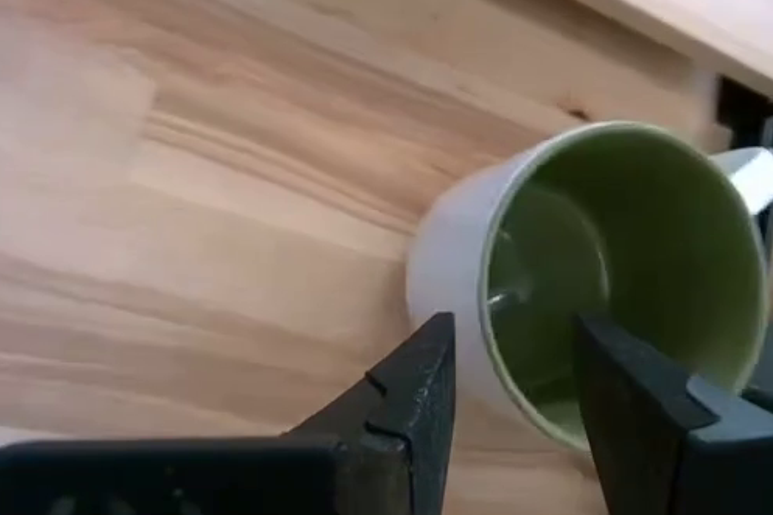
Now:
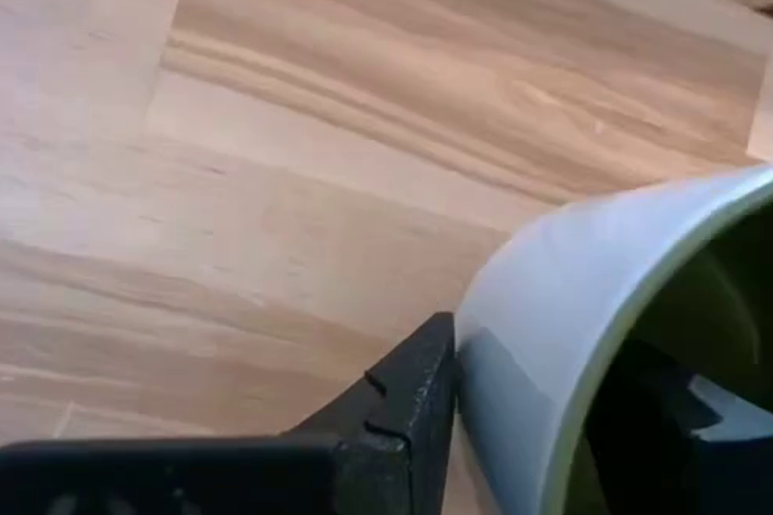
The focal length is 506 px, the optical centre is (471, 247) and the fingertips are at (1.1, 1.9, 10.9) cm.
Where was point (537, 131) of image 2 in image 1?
[423, 193]
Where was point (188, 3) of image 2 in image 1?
[165, 92]
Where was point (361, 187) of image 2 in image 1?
[295, 229]
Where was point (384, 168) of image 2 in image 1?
[312, 216]
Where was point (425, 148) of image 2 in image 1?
[342, 203]
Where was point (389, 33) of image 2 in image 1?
[313, 119]
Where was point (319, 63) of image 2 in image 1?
[263, 138]
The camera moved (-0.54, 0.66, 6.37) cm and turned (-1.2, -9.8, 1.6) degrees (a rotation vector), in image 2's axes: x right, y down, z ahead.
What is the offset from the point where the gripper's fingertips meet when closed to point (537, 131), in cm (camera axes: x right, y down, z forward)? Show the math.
Match in image 1: (423, 193)
Lens distortion: small
With the camera's turn undone = (423, 193) rotated by (1.2, 9.8, -1.6) degrees = (508, 182)
Shift in y = 182 - 131 = 51 px
Pixels from centre = 182 - 247 = -65 px
Depth = (focal length · move down - pixels from centre · move ahead) / shift = (506 · 0.66 - (-65) · 6.37) / 51 = (333.96 - (-414.05)) / 51 = 748.01 / 51 = 14.7 cm
Right of the camera = (x - centre x) · depth / focal length = (537 - 471) · 14.7 / 506 = 1.9 cm
Down from the camera = (y - centre y) · depth / focal length = (131 - 247) · 14.7 / 506 = -3.4 cm
Offset = (right, down, depth) - fingertips = (1.9, -3.4, 14.7) - (1.1, 1.9, 10.9) = (0.8, -5.3, 3.8) cm
Is that point where the fingertips would close? no
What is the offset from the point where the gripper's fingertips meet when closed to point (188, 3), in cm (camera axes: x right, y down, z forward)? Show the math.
Match in image 1: (165, 92)
Lens distortion: small
With the camera's turn undone = (165, 92) rotated by (1.2, 9.8, -1.6) degrees = (268, 100)
Shift in y = 100 - 3 = 97 px
Pixels from centre = 100 - 247 = -147 px
Depth = (focal length · move down - pixels from centre · move ahead) / shift = (506 · 0.66 - (-147) · 6.37) / 97 = (333.96 - (-936.39)) / 97 = 1270.35 / 97 = 13.1 cm
Right of the camera = (x - centre x) · depth / focal length = (188 - 471) · 13.1 / 506 = -7.3 cm
Down from the camera = (y - centre y) · depth / focal length = (3 - 247) · 13.1 / 506 = -6.3 cm
Offset = (right, down, depth) - fingertips = (-7.3, -6.3, 13.1) - (1.1, 1.9, 10.9) = (-8.4, -8.2, 2.2) cm
Is that point where the fingertips would close? no
